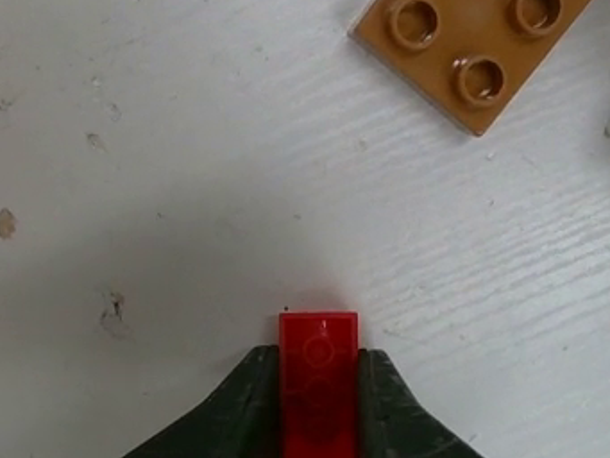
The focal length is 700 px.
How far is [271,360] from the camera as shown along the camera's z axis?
0.437 feet

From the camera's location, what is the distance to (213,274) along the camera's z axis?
146mm

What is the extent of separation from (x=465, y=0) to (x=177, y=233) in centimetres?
7.1

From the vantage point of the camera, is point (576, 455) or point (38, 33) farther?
point (576, 455)

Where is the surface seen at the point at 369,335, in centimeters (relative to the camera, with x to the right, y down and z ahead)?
(1.4, 2.3, 15.1)

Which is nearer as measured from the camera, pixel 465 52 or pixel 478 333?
pixel 465 52

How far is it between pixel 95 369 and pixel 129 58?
0.210 feet

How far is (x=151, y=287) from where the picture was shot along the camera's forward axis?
146 millimetres

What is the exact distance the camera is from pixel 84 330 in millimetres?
147

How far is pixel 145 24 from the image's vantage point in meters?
0.14

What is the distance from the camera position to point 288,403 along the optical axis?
0.14m

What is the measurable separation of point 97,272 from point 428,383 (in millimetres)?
75

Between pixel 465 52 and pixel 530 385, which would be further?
pixel 530 385

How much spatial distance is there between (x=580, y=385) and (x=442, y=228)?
5.1cm

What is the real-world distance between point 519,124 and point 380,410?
7.1cm

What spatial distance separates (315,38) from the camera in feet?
0.45

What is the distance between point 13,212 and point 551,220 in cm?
11.0

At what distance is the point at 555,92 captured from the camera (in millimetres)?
142

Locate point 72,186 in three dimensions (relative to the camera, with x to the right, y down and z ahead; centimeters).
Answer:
(-4.5, -0.8, 14.1)

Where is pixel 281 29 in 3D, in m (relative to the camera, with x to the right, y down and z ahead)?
(-0.004, -0.038, 0.137)

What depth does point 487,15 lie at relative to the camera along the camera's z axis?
12.9 cm
